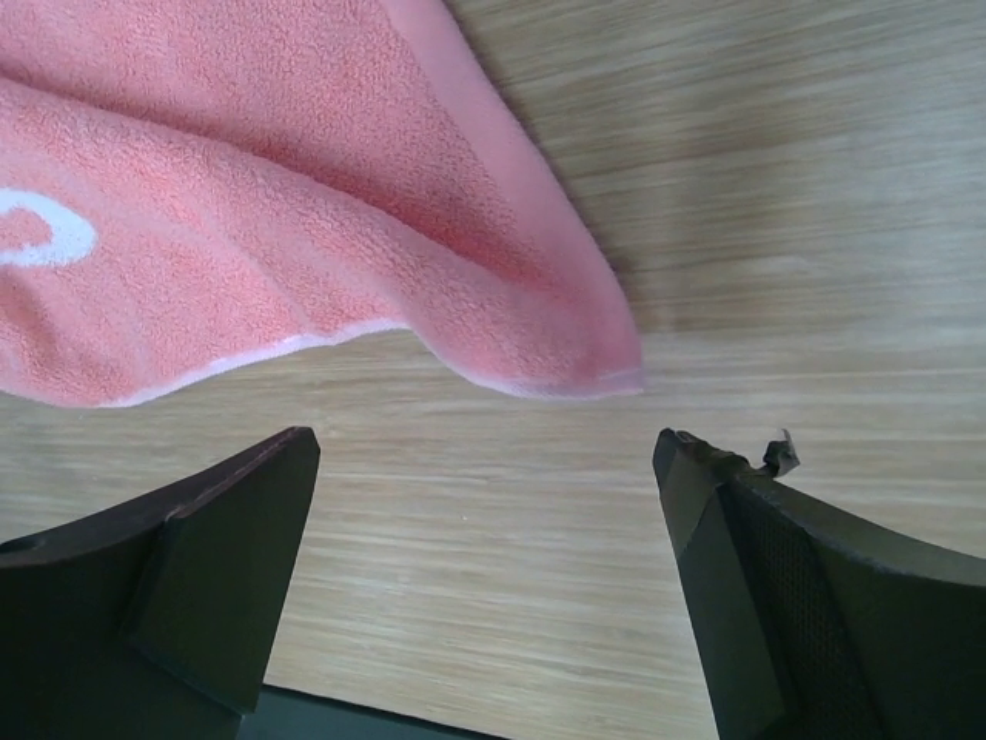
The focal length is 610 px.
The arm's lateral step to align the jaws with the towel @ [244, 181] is 7 cm to the left.
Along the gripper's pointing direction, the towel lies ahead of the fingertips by 7 cm.
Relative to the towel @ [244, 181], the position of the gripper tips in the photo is lower.
